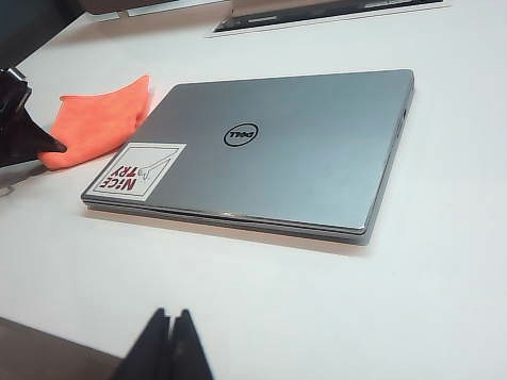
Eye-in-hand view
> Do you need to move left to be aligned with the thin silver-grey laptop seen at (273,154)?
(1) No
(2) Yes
1
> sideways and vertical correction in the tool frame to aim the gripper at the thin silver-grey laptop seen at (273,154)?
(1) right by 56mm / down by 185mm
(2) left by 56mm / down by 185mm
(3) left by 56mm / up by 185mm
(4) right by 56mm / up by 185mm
1
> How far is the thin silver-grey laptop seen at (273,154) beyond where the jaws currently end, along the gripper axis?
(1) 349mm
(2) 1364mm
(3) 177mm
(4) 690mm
1
